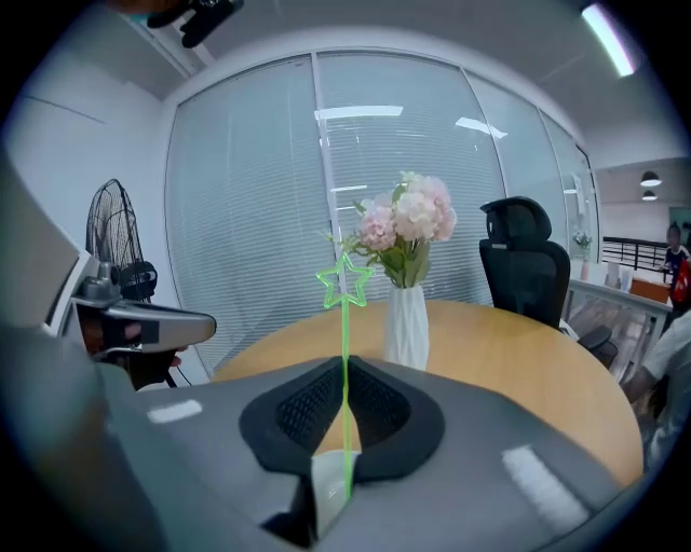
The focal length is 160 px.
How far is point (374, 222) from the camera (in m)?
0.139
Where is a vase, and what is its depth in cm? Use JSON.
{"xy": [406, 342], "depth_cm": 21.5}
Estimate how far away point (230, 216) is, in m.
0.739
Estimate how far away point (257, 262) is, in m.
0.785
